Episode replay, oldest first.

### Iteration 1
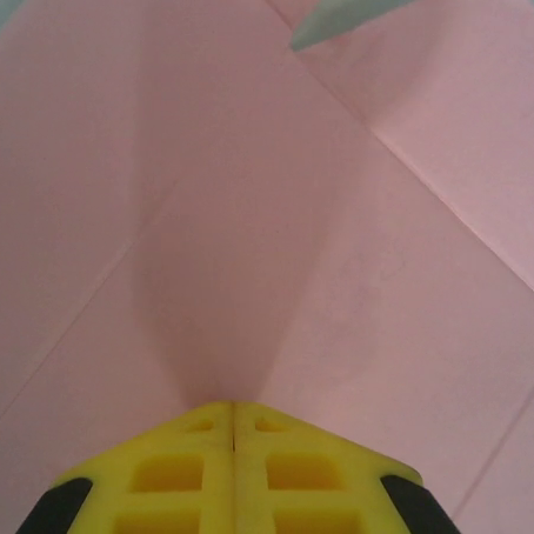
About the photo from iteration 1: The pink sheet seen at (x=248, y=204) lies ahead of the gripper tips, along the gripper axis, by 2 cm.

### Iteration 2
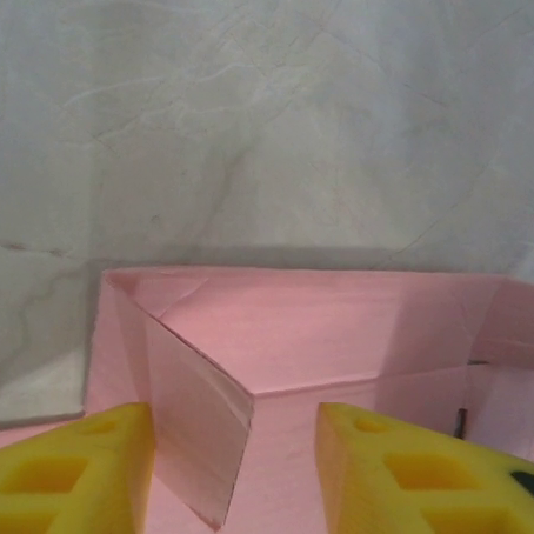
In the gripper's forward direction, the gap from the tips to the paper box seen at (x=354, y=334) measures 5 cm.
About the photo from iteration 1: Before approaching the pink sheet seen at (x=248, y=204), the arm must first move 0 cm right and 4 cm up.
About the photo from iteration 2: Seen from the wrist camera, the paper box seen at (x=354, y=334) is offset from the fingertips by 4 cm right.
